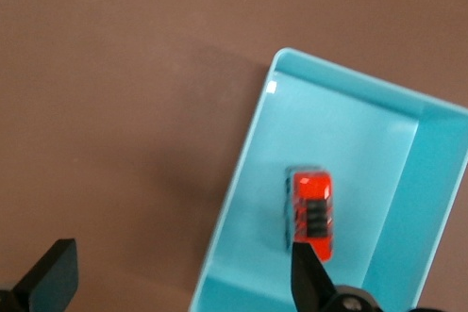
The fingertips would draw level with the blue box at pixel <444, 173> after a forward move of twenty-six centimetres.
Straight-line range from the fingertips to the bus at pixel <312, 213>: thirty-two centimetres.
